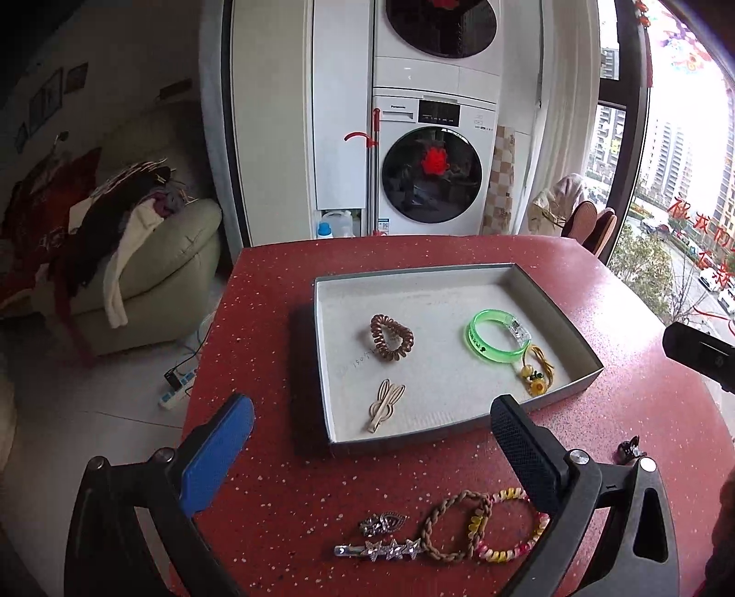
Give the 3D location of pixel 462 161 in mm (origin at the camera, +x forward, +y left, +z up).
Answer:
(1158, -435, 721)

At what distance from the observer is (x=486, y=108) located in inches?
38.39

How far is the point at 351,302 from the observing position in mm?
353

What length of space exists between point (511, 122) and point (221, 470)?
172.7cm

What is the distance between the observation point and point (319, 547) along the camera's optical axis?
15.2 centimetres

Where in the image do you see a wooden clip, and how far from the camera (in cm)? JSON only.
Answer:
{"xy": [386, 405], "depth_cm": 24.3}

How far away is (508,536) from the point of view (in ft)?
0.49

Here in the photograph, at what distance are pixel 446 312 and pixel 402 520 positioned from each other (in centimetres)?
24.2

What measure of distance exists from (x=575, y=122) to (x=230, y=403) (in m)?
1.49

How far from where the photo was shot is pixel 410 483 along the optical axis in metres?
0.19

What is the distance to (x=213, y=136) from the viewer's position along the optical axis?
0.76m

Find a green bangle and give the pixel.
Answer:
(499, 336)

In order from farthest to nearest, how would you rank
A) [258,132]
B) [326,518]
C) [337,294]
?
[258,132] > [337,294] > [326,518]

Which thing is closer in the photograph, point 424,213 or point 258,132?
point 258,132

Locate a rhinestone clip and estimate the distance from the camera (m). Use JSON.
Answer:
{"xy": [383, 522], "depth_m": 0.163}

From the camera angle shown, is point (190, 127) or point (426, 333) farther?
point (190, 127)

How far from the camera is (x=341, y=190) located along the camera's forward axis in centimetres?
126.6

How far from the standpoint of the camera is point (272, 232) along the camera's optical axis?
3.427 ft

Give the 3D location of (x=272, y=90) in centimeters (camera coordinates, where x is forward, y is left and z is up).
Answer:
(68.3, 32.6, 74.4)

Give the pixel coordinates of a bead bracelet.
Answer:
[507,527]

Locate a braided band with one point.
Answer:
(452, 525)

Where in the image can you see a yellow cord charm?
[538,373]

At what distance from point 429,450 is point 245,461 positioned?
0.16m
